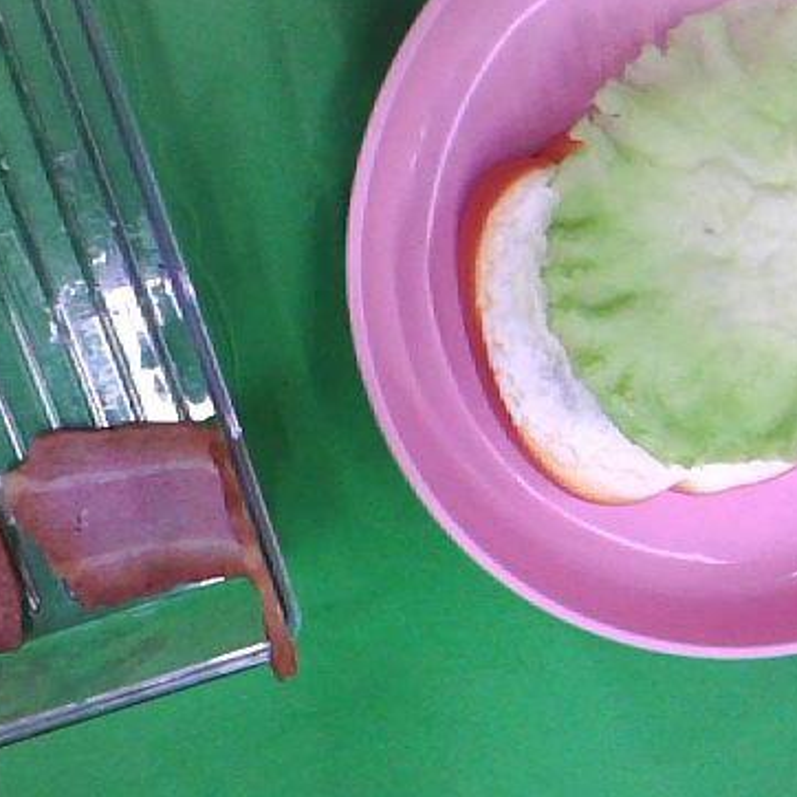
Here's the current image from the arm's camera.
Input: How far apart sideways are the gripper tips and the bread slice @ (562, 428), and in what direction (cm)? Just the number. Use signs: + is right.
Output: 4.0
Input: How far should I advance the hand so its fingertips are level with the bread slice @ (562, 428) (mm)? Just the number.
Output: 161
